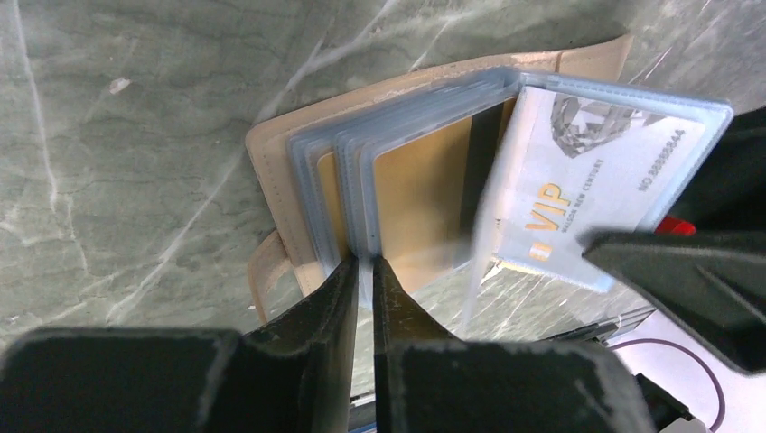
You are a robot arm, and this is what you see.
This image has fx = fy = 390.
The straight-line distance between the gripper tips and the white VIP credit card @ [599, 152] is 90 millimeters.
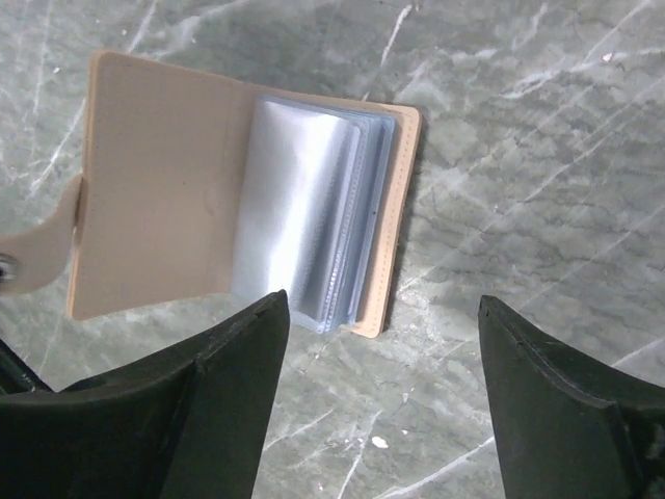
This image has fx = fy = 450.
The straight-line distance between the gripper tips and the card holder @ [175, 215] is 99 millimeters.
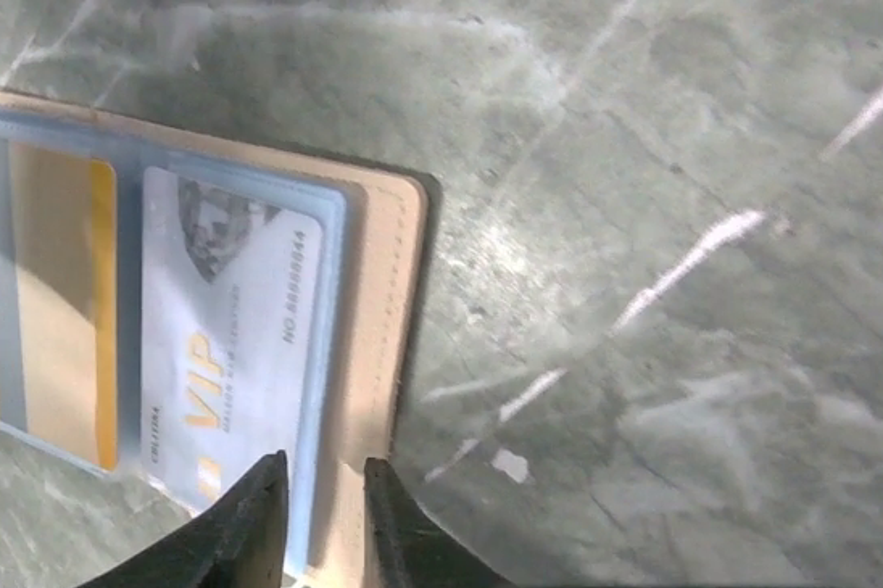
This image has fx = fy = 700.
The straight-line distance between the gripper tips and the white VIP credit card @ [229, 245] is 53 millimeters.
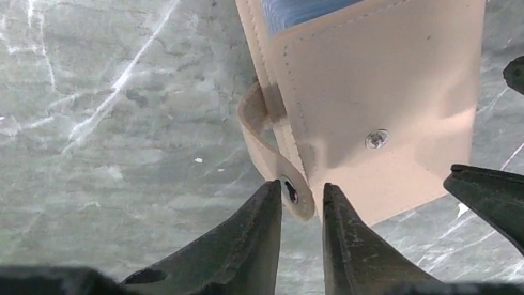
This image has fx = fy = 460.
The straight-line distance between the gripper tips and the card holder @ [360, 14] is 59 millimeters.
